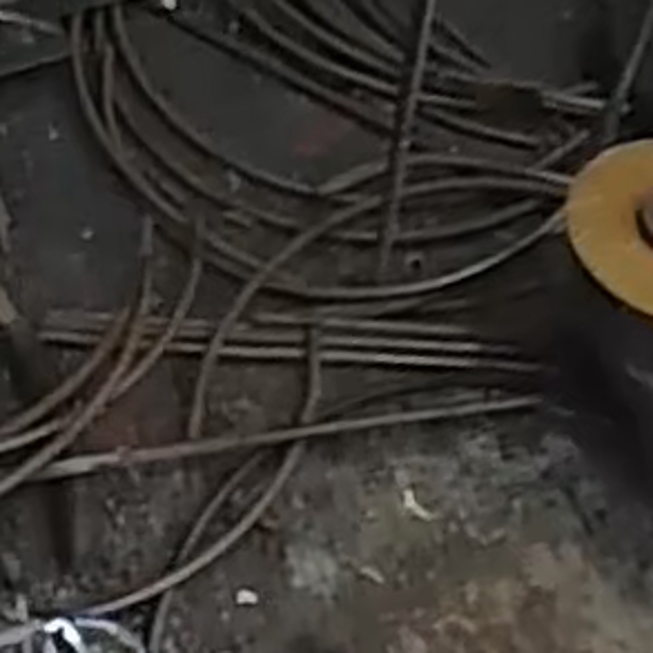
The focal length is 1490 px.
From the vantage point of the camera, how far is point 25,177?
597 mm

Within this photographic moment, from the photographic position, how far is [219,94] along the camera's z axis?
640 mm

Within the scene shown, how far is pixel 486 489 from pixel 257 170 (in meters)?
0.163

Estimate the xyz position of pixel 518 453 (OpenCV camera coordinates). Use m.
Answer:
(0.068, 0.045, 0.558)

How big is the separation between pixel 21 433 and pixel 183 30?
0.219 meters

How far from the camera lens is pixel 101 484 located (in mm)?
526

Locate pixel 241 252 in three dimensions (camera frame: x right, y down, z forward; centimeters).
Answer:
(-3.3, -2.9, 57.9)

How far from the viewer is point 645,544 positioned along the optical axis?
54.4cm

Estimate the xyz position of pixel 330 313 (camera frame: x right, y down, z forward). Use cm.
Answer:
(0.1, -0.5, 57.5)

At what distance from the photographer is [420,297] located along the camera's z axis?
1.957 ft

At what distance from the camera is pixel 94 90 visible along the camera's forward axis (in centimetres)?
62.4

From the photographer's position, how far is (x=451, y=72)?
2.060ft

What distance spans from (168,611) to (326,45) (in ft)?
0.901

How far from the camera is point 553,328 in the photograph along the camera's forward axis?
1.938 ft

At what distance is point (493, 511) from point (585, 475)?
0.037 metres

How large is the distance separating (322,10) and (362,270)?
138 mm

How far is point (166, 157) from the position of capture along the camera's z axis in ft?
2.018
